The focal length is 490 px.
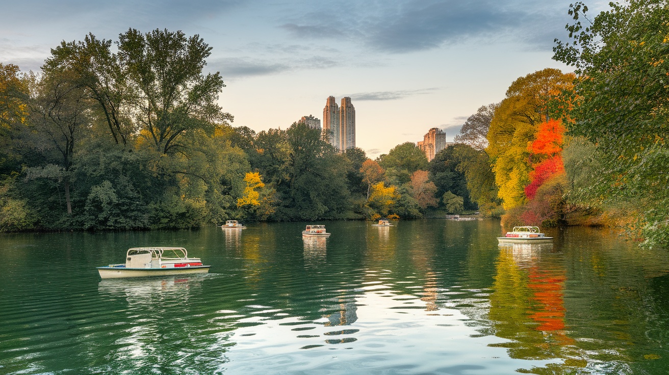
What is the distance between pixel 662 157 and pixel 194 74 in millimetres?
54683

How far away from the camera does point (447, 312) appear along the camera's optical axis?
16.0 meters

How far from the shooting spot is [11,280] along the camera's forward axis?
925 inches

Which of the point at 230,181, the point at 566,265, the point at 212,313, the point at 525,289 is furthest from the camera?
the point at 230,181

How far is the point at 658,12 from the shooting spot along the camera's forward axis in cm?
1606

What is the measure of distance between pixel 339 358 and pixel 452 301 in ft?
26.1

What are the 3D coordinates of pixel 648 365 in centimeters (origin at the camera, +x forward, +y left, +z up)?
(1035, -668, -379)

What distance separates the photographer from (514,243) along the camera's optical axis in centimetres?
4109

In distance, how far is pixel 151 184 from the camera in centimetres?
6266

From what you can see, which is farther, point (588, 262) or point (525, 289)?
point (588, 262)

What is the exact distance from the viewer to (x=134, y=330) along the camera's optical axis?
14172mm

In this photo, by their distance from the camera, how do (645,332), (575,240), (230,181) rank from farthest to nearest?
(230,181) > (575,240) > (645,332)

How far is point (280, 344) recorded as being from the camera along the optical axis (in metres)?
12.5

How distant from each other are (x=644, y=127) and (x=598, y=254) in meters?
18.1

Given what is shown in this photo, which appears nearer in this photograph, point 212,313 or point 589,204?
point 212,313

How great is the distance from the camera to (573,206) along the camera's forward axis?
5366 cm

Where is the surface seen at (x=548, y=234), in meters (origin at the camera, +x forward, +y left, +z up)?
(49.84, -21.92, -4.78)

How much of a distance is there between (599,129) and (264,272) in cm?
1744

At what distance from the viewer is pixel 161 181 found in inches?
2470

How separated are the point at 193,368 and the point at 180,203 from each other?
55378 millimetres

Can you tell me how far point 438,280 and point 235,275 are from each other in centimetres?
1027

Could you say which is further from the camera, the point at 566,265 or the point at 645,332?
the point at 566,265

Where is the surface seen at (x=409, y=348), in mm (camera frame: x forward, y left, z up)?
(12070, -1866, -3992)
